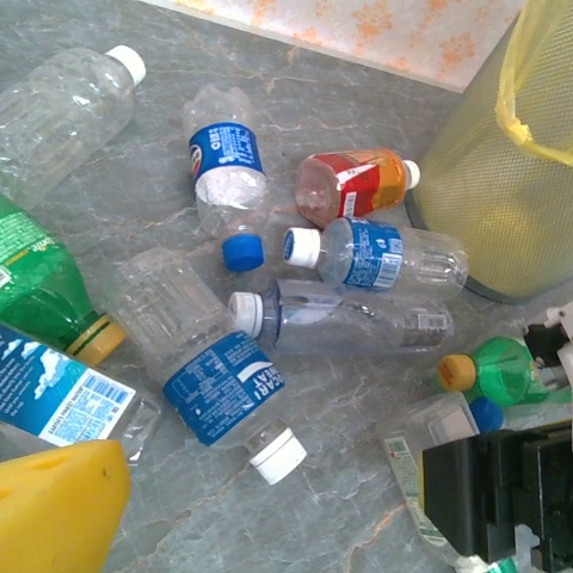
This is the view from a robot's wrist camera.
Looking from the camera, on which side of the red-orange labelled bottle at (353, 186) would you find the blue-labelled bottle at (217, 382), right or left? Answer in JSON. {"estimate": "left"}
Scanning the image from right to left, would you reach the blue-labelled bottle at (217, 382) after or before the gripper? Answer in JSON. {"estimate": "after"}
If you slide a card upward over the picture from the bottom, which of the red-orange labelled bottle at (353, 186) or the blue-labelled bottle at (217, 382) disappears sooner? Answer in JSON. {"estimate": "the blue-labelled bottle"}
